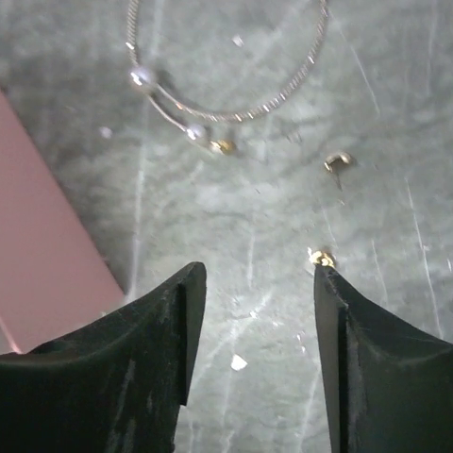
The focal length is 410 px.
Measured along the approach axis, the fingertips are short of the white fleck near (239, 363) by 1.3 cm.
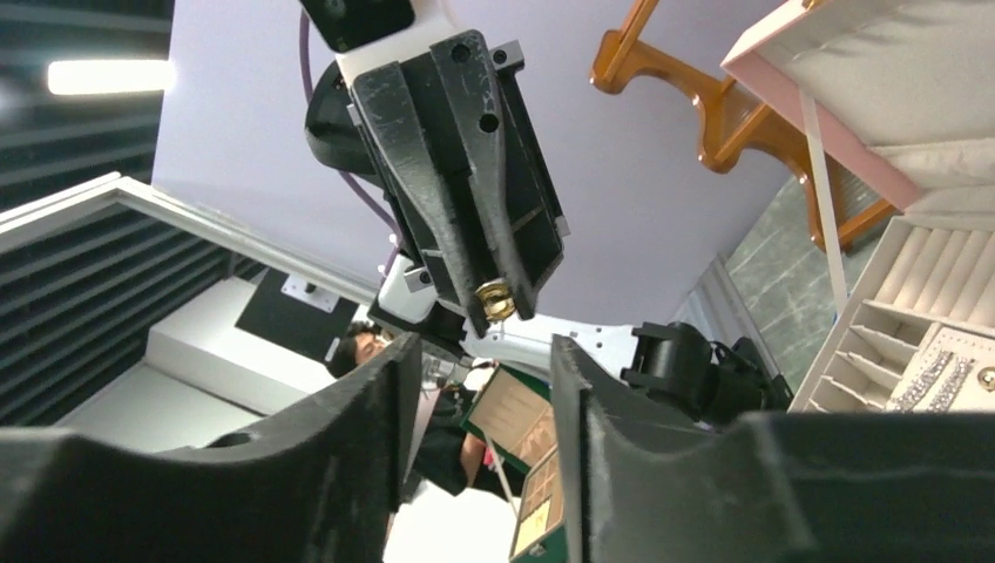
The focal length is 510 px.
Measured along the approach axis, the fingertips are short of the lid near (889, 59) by 18.0 cm.
